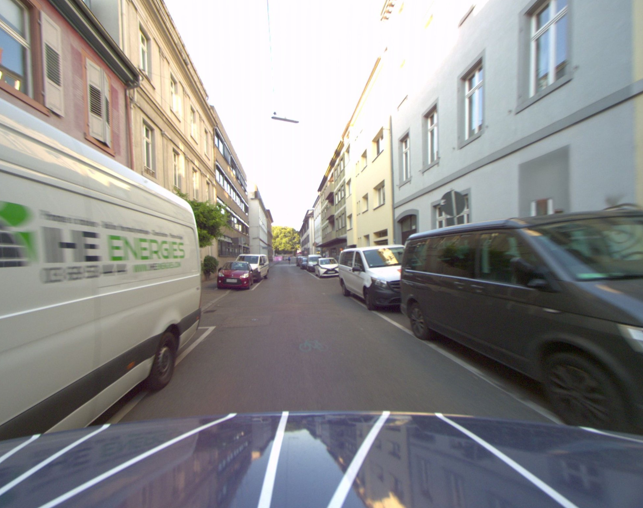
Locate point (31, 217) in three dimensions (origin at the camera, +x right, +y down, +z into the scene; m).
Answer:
(-1.80, -0.23, 1.65)

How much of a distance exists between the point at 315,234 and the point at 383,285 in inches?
2077

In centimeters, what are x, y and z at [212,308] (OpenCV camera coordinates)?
(-404, 199, 1054)

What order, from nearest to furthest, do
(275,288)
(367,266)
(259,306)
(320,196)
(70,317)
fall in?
1. (70,317)
2. (367,266)
3. (259,306)
4. (275,288)
5. (320,196)

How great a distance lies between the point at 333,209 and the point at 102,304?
3483 centimetres

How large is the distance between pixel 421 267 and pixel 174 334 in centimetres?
415

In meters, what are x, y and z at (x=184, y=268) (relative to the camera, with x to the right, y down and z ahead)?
(-2.04, 0.22, 4.19)

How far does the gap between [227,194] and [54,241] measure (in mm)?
27700

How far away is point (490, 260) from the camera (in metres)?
3.88

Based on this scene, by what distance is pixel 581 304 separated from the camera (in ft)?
8.85

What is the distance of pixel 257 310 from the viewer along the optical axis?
9772 millimetres

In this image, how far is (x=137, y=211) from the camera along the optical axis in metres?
2.99

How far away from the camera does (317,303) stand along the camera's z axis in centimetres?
1084

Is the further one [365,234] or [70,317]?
[365,234]

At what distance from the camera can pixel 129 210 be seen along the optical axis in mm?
2827

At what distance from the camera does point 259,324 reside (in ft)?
24.9

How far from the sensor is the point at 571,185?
6912 millimetres

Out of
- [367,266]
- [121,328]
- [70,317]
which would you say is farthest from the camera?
[367,266]

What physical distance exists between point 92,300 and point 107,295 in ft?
0.59

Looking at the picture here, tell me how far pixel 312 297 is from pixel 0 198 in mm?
10946

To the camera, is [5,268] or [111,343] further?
[111,343]

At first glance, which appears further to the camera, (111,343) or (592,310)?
(592,310)

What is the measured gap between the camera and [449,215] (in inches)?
288
